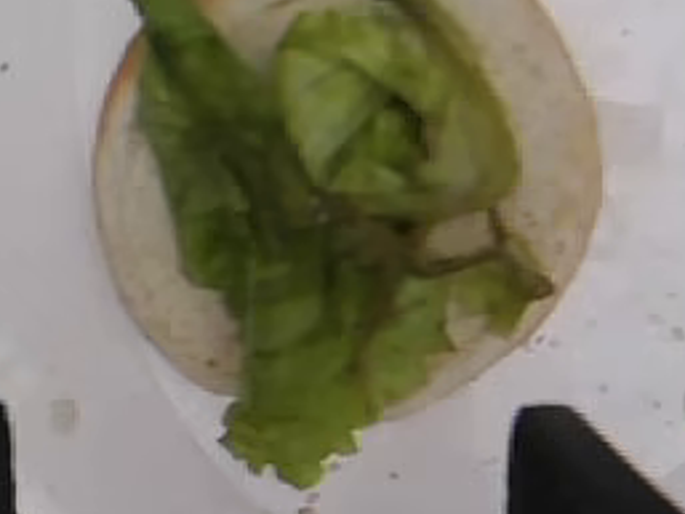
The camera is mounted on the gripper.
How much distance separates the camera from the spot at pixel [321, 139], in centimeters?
20.9

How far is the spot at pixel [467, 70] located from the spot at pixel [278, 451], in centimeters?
7.1

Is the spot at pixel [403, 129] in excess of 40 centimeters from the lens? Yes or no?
no

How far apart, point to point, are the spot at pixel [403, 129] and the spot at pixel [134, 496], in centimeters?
10.1

